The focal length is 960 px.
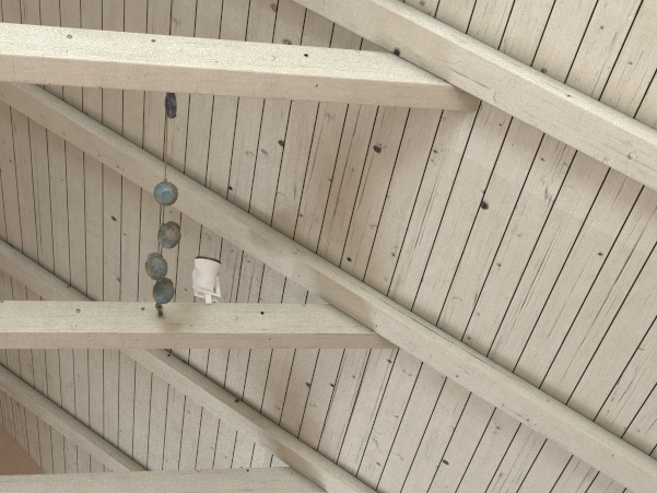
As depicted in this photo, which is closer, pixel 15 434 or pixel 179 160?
pixel 179 160

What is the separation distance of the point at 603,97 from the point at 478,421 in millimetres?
788

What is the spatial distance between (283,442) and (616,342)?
100 centimetres

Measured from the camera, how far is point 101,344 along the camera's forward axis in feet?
6.31

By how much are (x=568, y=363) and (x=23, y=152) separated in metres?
1.50

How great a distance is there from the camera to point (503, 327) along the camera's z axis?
6.14 ft

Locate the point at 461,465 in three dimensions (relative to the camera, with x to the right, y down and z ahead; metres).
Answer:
(0.30, 0.49, 2.13)

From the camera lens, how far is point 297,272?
2.08 metres

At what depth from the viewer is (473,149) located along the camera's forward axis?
172 centimetres

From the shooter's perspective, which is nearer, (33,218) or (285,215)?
(285,215)

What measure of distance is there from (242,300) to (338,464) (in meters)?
0.49

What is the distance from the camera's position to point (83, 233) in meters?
2.56

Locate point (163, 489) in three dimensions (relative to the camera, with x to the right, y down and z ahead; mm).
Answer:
(-412, 602, 2342)

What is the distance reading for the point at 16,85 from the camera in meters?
2.34

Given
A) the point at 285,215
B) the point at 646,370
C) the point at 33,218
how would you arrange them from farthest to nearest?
the point at 33,218
the point at 285,215
the point at 646,370

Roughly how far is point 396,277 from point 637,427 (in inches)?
22.1

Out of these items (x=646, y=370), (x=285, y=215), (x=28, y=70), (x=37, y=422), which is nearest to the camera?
(x=28, y=70)

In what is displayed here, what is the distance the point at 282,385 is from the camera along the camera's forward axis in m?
2.37

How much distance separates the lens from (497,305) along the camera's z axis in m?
1.86

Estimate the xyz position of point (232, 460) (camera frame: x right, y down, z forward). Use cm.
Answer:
(-27, 61, 269)

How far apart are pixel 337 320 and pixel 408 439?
1.22 feet

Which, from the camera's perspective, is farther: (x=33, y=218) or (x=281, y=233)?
(x=33, y=218)

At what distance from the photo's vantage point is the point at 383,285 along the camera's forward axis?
6.60 ft
